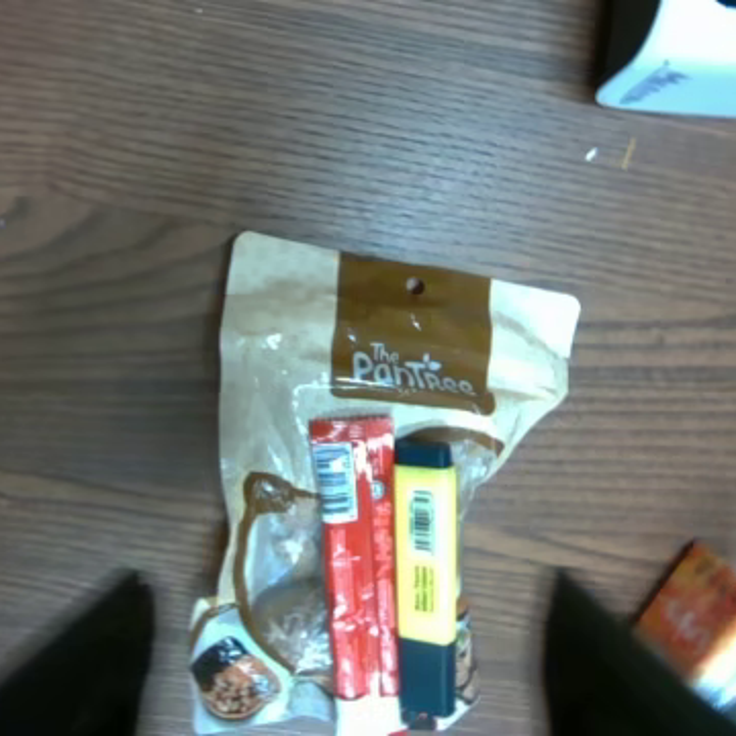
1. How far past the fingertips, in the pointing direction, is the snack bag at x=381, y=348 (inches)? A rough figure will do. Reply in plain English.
Close to 7 in.
